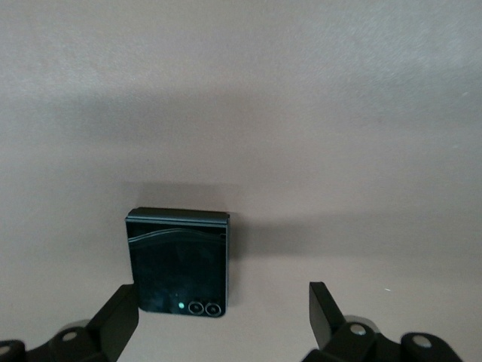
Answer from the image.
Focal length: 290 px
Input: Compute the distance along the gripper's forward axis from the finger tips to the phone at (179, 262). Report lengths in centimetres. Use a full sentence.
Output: The approach-axis offset between the TCP and the phone at (179, 262) is 4.5 cm.
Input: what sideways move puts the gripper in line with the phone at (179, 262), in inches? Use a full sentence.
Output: In the left-right direction, the phone at (179, 262) is displaced from the claw by 1.3 in to the left.
